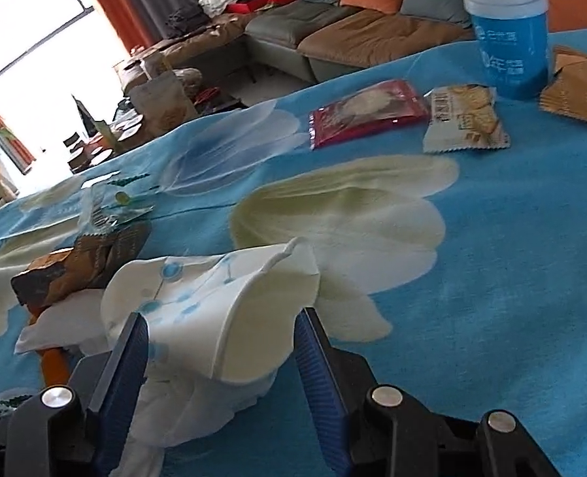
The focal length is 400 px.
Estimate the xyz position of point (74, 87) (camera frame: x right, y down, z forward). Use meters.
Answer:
(-2.196, -1.565, 3.455)

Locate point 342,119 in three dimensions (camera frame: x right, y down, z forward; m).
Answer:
(0.038, -0.086, 0.286)

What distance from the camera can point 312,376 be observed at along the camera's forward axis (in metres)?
0.106

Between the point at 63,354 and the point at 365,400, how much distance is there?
188 mm

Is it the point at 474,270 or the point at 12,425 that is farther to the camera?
the point at 474,270

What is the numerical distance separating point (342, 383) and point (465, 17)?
1.408 m

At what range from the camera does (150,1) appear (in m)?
3.071

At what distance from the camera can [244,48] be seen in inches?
90.59

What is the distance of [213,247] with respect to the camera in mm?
242

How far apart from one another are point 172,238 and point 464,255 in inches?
7.28

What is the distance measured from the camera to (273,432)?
0.148 meters

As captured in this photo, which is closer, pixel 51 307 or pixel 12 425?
pixel 12 425

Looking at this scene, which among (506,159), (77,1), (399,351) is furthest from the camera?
(77,1)

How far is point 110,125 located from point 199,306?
1.263 metres

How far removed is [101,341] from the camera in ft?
0.619

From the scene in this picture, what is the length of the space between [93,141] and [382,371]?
1430 millimetres

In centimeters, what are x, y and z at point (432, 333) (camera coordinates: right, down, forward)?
(5.8, 3.9, 15.6)

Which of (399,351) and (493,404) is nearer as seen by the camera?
(493,404)

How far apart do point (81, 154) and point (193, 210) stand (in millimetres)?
1028

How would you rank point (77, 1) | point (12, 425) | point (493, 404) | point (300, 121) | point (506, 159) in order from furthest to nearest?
point (77, 1)
point (300, 121)
point (506, 159)
point (493, 404)
point (12, 425)

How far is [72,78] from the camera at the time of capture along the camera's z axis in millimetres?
3393

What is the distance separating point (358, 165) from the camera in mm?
251

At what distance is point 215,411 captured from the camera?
14.4 centimetres
